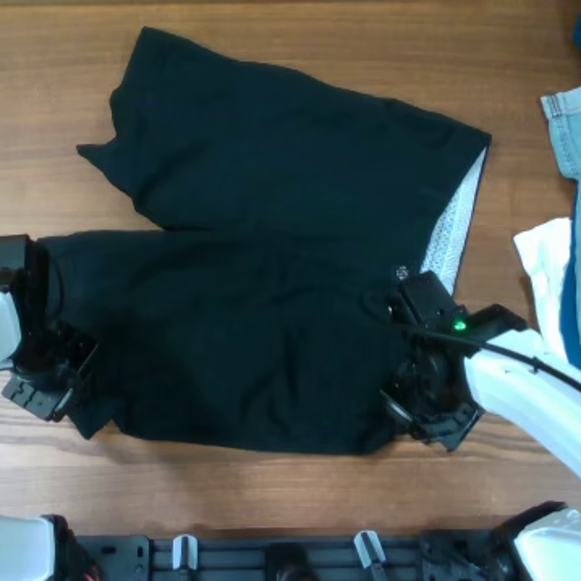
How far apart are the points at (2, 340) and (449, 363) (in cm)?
37.9
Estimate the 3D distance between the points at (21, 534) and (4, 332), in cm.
17.2
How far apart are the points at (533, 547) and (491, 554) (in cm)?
7.2
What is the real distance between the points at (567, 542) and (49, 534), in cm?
44.5
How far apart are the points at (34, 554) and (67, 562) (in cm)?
6.4
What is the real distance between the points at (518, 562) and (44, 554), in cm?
43.5
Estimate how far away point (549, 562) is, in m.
0.633
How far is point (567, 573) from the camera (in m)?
0.606
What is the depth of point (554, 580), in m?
0.637
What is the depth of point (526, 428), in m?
0.571
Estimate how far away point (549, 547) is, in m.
0.623
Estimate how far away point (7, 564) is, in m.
0.580
